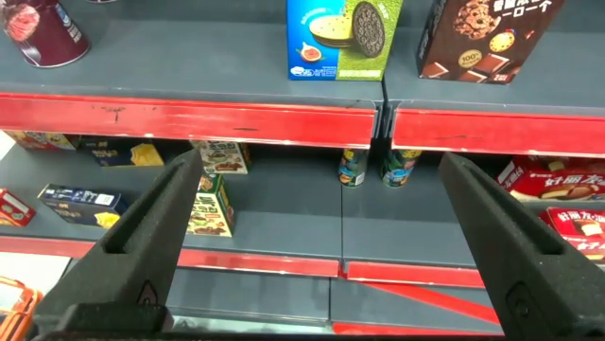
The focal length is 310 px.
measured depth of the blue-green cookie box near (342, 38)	257 millimeters.
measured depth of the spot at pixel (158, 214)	90 millimeters.
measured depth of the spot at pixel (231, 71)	307 millimeters.
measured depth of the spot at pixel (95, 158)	737 millimeters.
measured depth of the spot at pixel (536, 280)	73 millimeters.
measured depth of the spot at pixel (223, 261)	625 millimeters.
